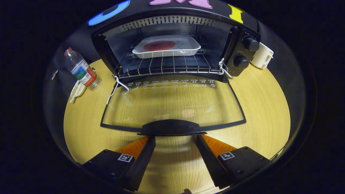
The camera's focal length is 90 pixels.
**Question:** What's the camera's distance to the toaster oven door at (172, 103)?
**Answer:** 17.7 centimetres

**Question:** From this vantage point, how far off is point (195, 137)?
**Answer:** 13.9 centimetres

**Question:** Tell me the distance between the camera and point (109, 139).
**Answer:** 13.4 centimetres

